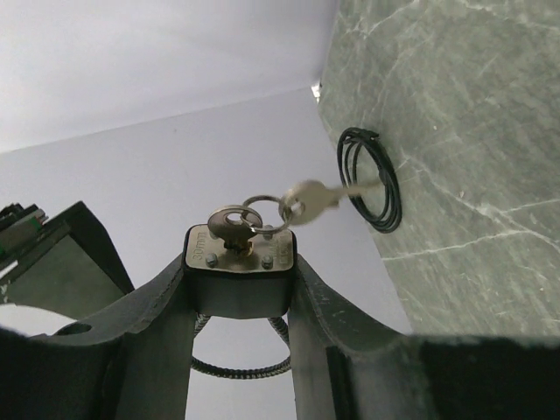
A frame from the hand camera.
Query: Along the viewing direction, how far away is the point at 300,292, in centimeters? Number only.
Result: 10.3
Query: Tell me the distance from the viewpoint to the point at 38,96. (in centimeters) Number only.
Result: 60.2
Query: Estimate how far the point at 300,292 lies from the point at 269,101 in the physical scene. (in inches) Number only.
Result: 28.0
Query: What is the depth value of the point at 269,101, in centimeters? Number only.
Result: 77.0
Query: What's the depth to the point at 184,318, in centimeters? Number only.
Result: 10.5
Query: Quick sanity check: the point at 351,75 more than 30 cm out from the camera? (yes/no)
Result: Yes.
